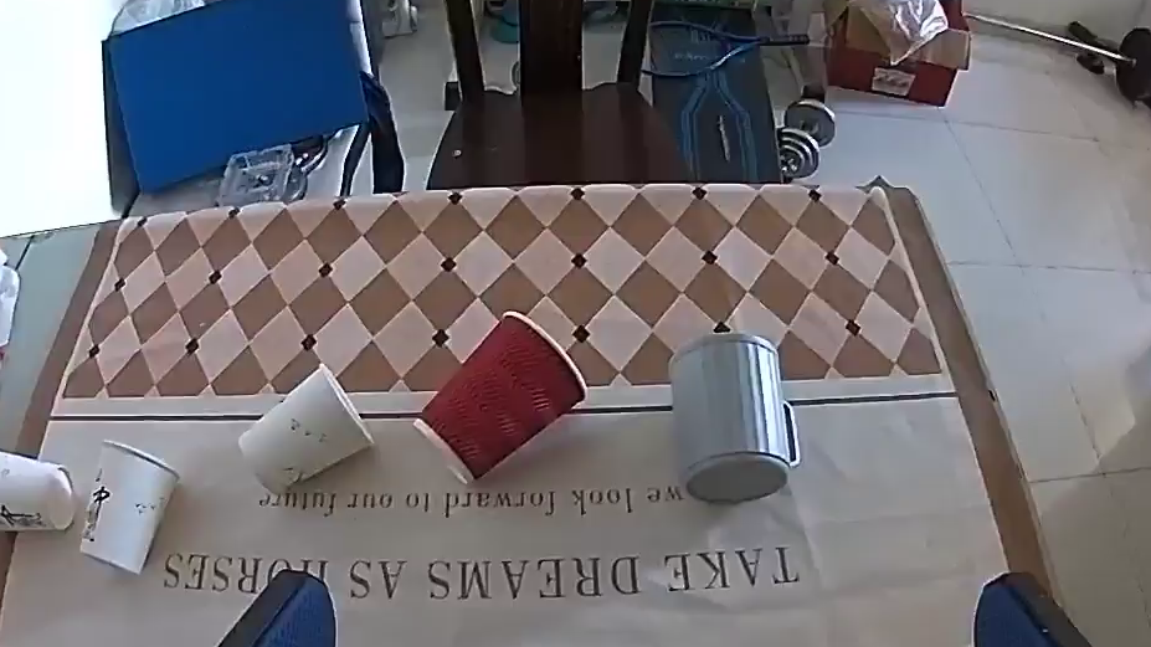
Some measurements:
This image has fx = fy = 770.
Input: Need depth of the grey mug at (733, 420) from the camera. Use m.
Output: about 0.542 meters
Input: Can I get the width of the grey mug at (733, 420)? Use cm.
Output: about 8.6 centimeters
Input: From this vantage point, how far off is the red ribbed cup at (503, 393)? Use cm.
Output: about 55.1 centimeters
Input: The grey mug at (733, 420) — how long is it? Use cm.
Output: about 13.1 centimeters
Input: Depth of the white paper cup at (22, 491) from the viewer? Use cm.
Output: about 47.3 centimeters
